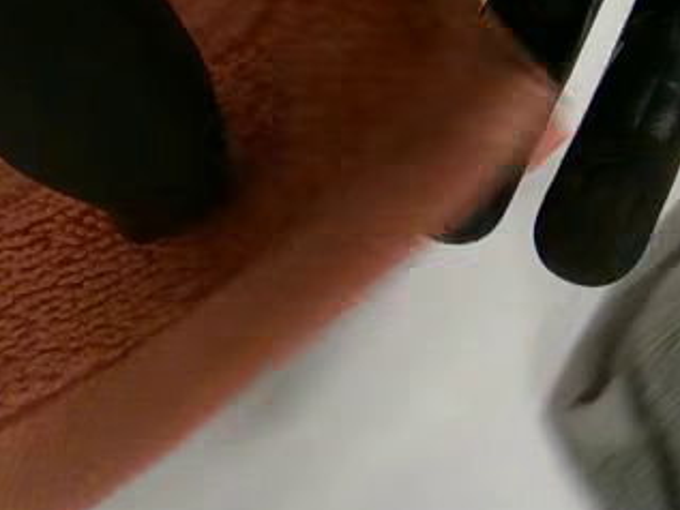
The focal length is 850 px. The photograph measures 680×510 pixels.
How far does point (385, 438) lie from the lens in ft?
0.781

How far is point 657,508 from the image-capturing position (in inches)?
10.53

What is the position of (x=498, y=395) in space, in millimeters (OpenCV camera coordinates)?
(51, 45, 270)

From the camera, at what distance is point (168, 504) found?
0.639 feet

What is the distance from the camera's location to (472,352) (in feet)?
0.878

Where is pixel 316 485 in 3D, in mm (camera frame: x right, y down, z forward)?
(-6, 60, 221)

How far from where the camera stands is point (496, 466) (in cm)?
26.1

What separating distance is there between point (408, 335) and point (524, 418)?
53 millimetres

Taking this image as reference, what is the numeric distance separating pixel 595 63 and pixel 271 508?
237mm

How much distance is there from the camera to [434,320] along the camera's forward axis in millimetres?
261

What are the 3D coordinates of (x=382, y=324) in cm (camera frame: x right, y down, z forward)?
(1.2, 2.0, 24.8)

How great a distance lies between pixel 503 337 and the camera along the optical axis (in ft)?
0.910

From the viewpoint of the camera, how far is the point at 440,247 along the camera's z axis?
271 mm

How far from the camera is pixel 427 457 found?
24.6 cm
